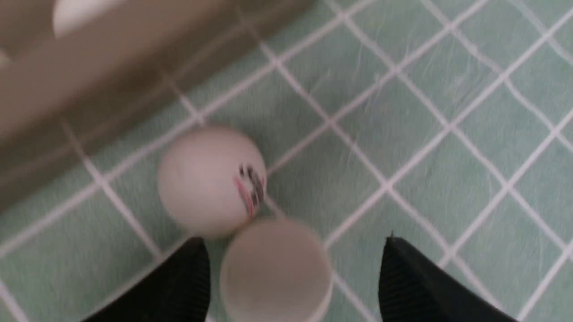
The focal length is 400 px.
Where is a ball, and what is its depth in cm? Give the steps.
Pixel: (211, 175)
Endpoints: (211, 126), (211, 238)
Size in pixels = 238 - 126 = 112 px
True size ≈ 4.0 cm
Depth = focal length · true size / size in pixels = 400 · 4.0 / 112 = 14.3 cm
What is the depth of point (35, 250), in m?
0.15
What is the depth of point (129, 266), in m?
0.15
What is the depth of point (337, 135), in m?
0.19
